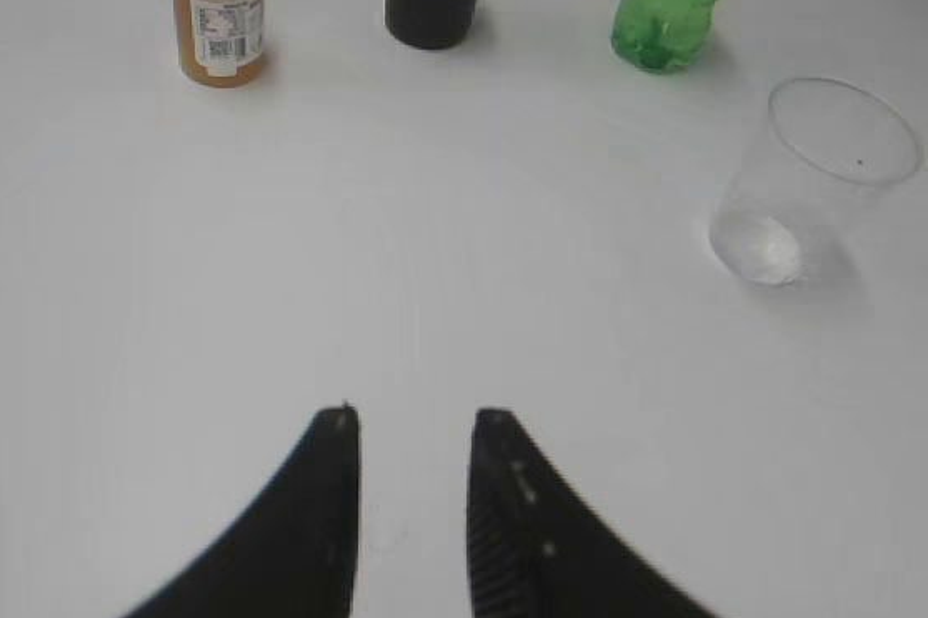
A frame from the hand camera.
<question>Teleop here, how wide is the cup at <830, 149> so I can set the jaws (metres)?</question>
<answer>Around 0.061 metres across.</answer>
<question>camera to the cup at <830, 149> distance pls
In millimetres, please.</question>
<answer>Roughly 418 millimetres from the viewpoint.</answer>
